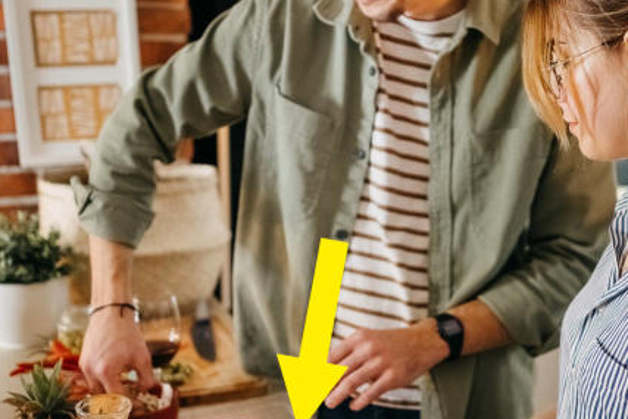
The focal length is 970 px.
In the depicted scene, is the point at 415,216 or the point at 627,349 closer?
the point at 627,349

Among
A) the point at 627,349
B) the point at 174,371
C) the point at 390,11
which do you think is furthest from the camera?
the point at 174,371

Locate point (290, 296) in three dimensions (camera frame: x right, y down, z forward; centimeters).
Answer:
(-4, 15, 161)

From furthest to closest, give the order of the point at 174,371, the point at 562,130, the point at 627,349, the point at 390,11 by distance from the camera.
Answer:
the point at 174,371
the point at 390,11
the point at 562,130
the point at 627,349

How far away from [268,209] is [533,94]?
64 cm

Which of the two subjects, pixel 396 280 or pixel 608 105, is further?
pixel 396 280

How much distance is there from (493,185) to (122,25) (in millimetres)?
1184

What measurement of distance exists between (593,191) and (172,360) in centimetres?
86

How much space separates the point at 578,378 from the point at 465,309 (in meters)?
0.43

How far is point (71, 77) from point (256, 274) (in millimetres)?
955

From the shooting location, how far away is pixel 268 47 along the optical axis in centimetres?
160

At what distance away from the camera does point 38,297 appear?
195cm

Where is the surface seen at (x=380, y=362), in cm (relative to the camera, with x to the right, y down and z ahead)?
(10, 22, 137)

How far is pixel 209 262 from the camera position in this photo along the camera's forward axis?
6.96 ft

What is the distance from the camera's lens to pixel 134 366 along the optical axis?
1496mm

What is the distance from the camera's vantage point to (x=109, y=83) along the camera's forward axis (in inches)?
94.0

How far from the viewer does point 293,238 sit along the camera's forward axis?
1.59 meters

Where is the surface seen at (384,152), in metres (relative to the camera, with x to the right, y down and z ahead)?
(0.11, -0.09, 1.54)

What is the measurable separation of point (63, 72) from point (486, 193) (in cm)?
123

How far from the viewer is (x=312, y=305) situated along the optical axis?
4.52ft

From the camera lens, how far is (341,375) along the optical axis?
4.50ft

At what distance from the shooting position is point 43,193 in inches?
86.9
